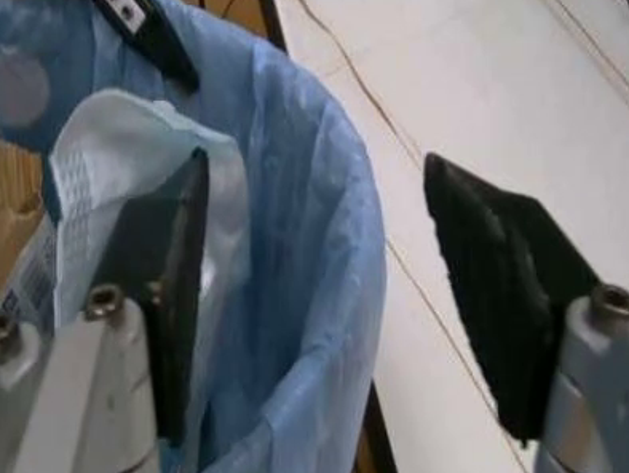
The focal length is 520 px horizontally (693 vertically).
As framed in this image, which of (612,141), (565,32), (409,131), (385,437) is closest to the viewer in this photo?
(385,437)

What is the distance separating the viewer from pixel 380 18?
513 mm

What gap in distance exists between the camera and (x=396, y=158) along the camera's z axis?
0.411 m

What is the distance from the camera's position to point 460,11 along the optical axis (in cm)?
57.8

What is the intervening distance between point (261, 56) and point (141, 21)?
59 mm

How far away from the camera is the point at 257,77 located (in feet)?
0.777

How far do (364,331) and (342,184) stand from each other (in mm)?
47

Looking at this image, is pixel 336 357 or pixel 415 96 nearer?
pixel 336 357

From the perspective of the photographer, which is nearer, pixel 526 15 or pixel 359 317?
pixel 359 317

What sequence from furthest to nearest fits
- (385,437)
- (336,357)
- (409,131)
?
(409,131), (385,437), (336,357)

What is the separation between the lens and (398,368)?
31.4 centimetres

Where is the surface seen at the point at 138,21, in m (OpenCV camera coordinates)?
(-0.084, -0.076, 0.235)

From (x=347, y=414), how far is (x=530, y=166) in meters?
0.364

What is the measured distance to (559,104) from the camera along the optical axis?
0.542 metres

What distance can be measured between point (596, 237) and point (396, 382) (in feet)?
0.777

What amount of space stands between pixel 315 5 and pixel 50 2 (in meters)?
0.291

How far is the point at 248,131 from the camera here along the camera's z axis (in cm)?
25.0

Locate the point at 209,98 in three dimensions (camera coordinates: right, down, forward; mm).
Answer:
(-53, -52, 256)

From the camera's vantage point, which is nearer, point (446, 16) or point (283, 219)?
point (283, 219)

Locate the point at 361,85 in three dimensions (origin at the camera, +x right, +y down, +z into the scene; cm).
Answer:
(4.0, -9.8, 44.8)

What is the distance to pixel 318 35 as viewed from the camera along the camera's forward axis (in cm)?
46.2

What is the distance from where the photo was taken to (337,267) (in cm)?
17.5

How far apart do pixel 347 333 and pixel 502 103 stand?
1.343ft
